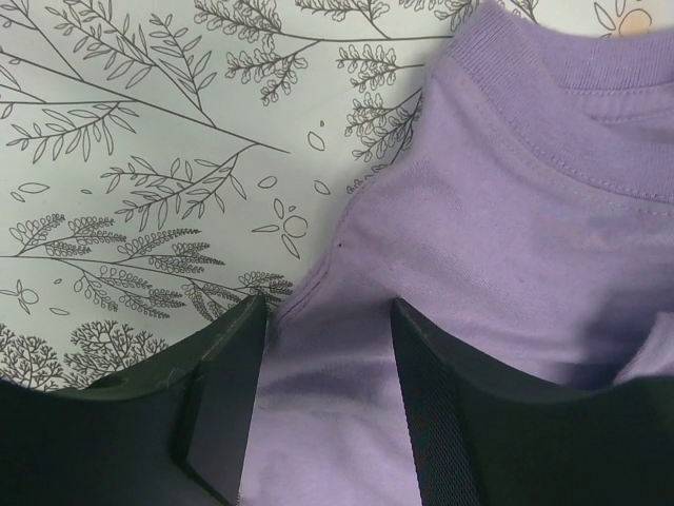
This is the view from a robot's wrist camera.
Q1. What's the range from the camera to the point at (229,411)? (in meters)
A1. 0.101 m

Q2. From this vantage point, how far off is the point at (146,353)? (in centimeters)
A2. 15.5 cm

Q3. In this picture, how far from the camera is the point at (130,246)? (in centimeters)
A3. 14.1 cm

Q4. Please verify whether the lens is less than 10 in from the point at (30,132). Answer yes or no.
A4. Yes

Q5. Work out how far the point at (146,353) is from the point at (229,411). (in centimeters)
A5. 7.0 cm

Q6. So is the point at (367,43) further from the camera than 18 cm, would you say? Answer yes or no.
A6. No

